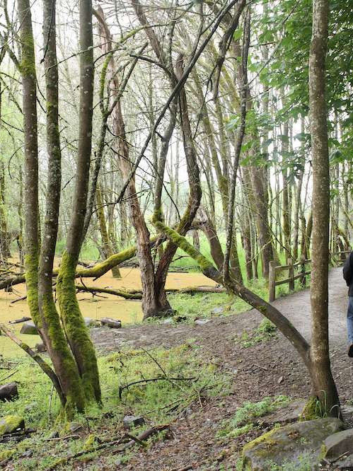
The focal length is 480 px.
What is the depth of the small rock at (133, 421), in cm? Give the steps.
Edges: (122, 422), (144, 420)
Physical span ≈ 25.2 cm
Span in pixels = √((144 - 122)² + (422 - 420)²) = 22 px
Distance = focal length × physical span / span in pixels = 480 × 25.2 / 22 = 549.8 cm
